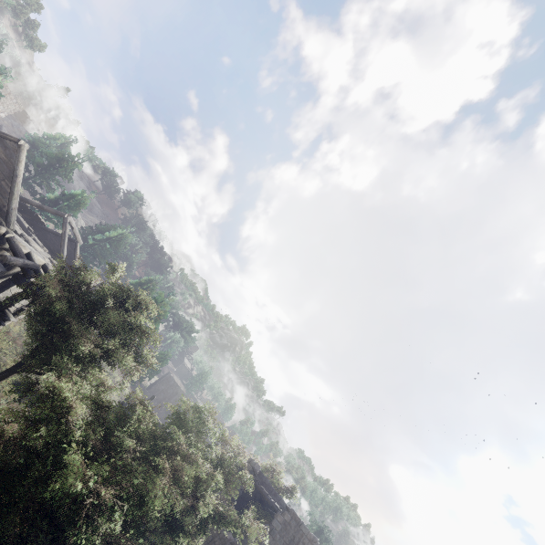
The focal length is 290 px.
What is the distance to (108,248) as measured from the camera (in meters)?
44.4

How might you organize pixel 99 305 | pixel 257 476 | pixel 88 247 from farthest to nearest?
pixel 88 247, pixel 257 476, pixel 99 305

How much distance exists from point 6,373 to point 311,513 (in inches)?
1807

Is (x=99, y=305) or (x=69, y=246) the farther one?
(x=69, y=246)

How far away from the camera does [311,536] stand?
19704mm

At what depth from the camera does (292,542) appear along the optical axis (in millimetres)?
19192

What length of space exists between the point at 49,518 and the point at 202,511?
483 cm

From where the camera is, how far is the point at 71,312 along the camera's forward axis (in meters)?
14.7

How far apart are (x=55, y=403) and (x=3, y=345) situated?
16.2 meters

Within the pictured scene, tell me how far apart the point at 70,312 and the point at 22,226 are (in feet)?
49.1

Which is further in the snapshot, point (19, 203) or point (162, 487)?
point (19, 203)

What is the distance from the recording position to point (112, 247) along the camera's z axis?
49.2m

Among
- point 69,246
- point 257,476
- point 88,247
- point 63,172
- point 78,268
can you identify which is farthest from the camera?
point 88,247

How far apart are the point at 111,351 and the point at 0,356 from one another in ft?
26.7

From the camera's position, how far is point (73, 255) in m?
29.1

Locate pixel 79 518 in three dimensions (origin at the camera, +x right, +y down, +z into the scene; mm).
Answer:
(-4367, 5575, 6512)

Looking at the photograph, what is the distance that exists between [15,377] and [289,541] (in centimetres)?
2067

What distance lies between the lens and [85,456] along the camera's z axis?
9007mm

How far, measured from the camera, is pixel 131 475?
7.95 meters

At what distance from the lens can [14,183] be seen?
16.5 meters

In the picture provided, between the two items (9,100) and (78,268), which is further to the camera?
(9,100)

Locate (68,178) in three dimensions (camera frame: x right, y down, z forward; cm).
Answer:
(-2801, -1275, 4073)

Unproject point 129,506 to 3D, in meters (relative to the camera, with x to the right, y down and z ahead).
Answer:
(-4.14, 6.75, 8.28)
